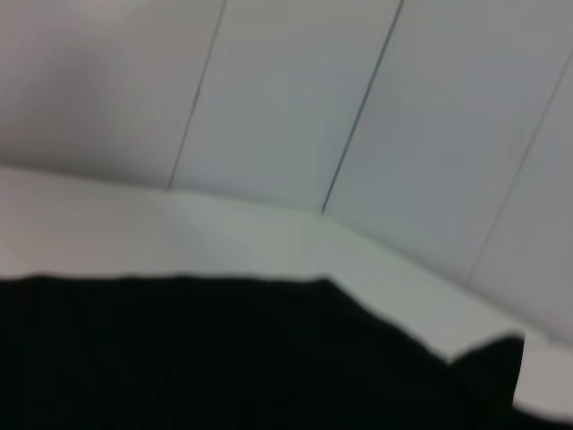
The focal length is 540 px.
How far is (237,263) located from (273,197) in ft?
1.148

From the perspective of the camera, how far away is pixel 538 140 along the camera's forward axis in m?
0.893

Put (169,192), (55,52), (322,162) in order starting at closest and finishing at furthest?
(55,52), (169,192), (322,162)

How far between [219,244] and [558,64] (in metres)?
0.607

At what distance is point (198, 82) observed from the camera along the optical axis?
84.9 centimetres

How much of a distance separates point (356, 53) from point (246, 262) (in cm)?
50.3

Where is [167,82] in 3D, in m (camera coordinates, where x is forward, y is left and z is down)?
(0.821, 0.169, -0.203)

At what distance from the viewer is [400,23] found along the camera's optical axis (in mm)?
1020

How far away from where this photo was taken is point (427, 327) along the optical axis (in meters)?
0.721

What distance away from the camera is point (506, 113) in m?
0.915

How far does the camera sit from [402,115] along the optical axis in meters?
1.022

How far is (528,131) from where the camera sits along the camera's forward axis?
899mm

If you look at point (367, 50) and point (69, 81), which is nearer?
point (69, 81)

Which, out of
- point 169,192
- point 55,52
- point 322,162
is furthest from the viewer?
point 322,162

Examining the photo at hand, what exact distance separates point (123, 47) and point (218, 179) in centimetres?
27.4

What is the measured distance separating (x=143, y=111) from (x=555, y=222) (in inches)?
26.45

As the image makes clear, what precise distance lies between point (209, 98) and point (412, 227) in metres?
0.438

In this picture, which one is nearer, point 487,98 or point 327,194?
point 487,98

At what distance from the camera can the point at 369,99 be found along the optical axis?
105.6cm

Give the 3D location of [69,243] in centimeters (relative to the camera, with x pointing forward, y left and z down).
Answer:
(59.5, 22.9, 2.7)

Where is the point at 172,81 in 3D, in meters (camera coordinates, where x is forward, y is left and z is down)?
(0.823, 0.163, -0.207)

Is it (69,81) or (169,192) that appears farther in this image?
(169,192)

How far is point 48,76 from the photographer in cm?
72.0
